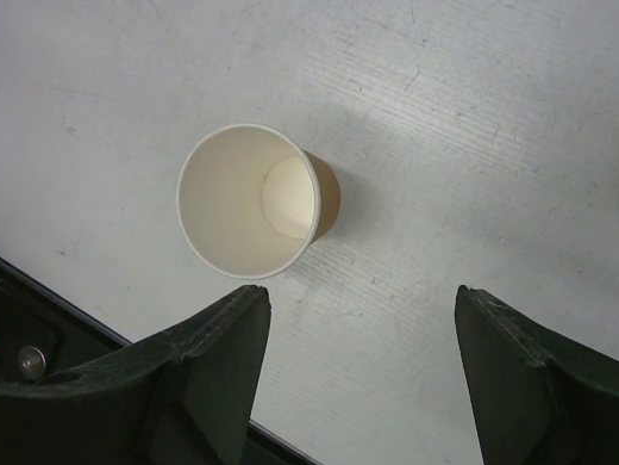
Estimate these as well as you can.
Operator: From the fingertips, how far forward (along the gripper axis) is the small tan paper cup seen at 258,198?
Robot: 15.7 cm
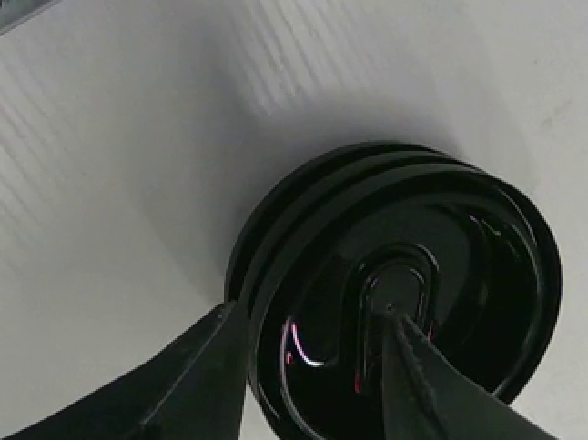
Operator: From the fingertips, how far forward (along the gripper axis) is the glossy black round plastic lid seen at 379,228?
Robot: 3.9 cm
